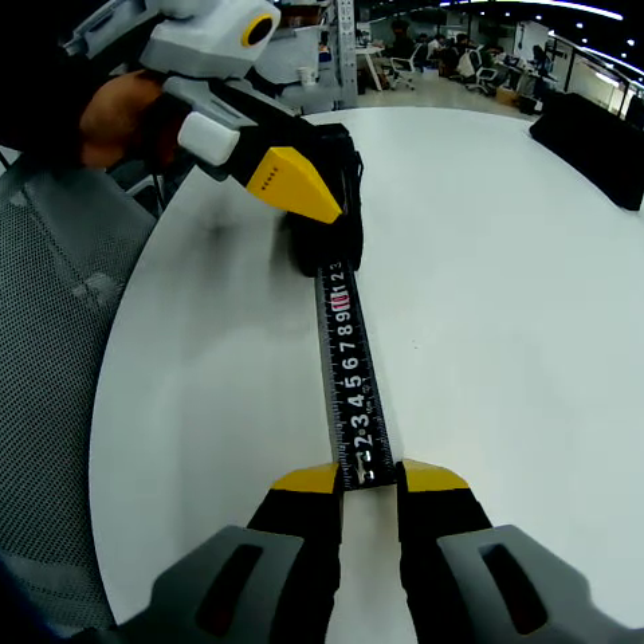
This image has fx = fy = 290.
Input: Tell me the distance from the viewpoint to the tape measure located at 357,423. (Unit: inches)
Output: about 4.7 in
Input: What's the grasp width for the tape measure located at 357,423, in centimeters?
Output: about 2.4 cm
